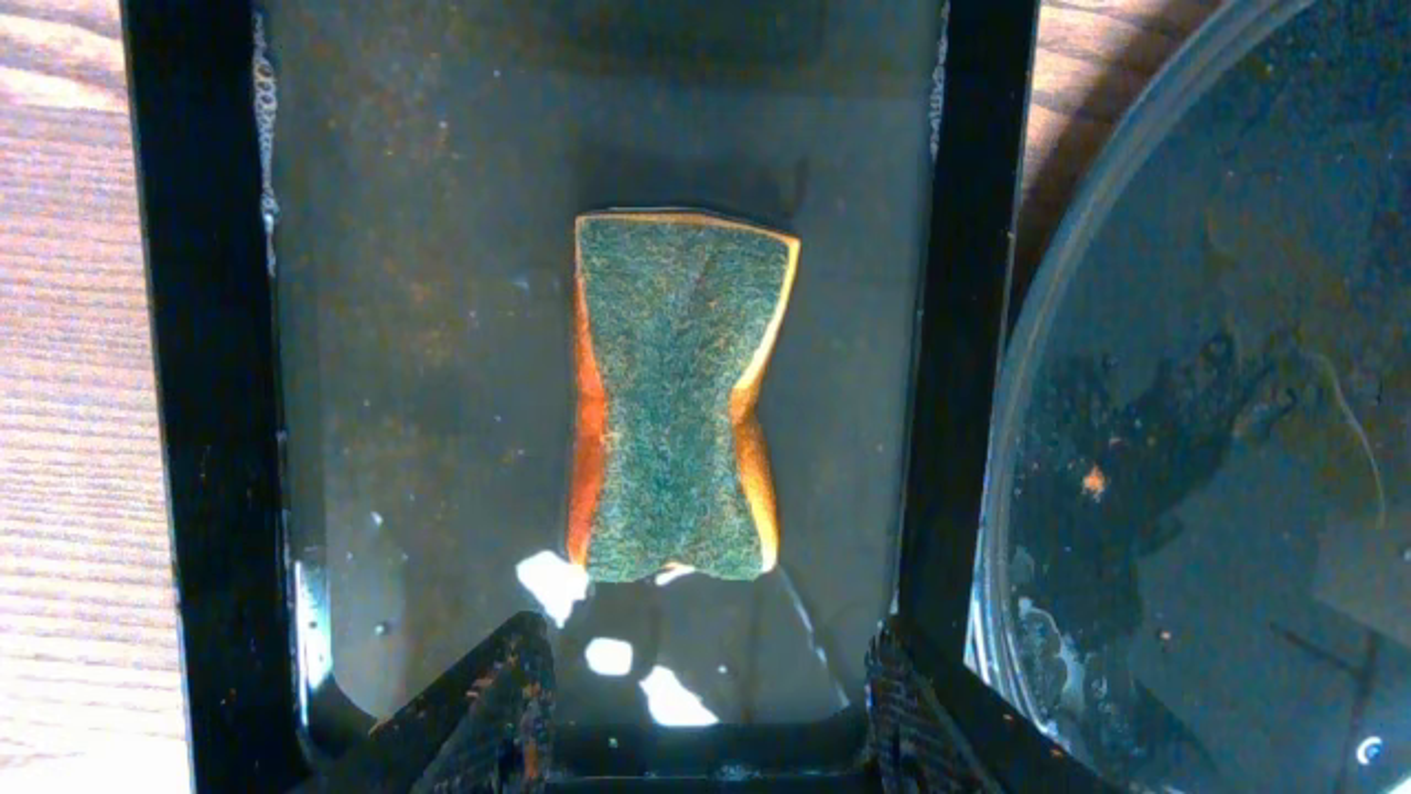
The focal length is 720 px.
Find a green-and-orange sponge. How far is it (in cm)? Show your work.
Pixel: (677, 398)
Edges: (674, 570), (688, 210)
Size in pixels = sqrt((688 - 674)**2 + (570 - 210)**2) = 360 px
Physical size ~ 8.6 cm
Depth = focal length * physical size / size in pixels = 720 * 8.6 / 360 = 17.2 cm
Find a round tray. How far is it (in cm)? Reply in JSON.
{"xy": [1213, 442], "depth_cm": 21.4}
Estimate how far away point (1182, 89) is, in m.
0.180
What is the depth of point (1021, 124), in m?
0.160
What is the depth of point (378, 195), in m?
0.183
